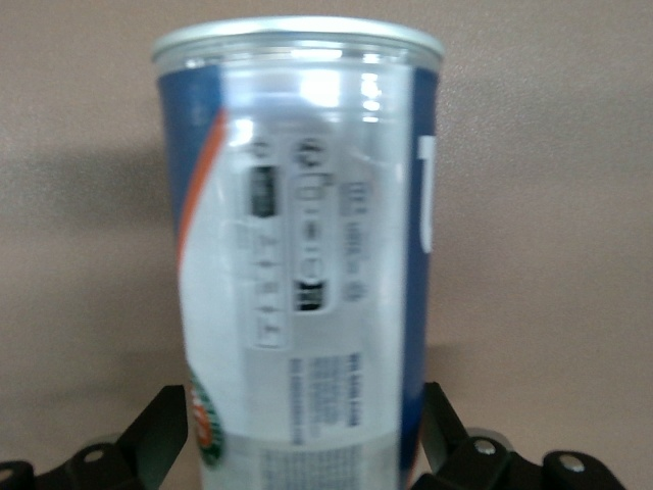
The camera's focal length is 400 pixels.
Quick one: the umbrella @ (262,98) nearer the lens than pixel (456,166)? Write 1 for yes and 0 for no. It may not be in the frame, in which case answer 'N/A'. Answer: N/A
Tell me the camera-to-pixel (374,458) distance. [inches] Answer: 4.1
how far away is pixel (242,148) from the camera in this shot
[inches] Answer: 3.2
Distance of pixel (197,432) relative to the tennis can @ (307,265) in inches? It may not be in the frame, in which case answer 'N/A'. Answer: 2.3
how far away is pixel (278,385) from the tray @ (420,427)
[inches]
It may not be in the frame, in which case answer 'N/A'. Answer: N/A
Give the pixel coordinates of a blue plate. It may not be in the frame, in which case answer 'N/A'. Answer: N/A
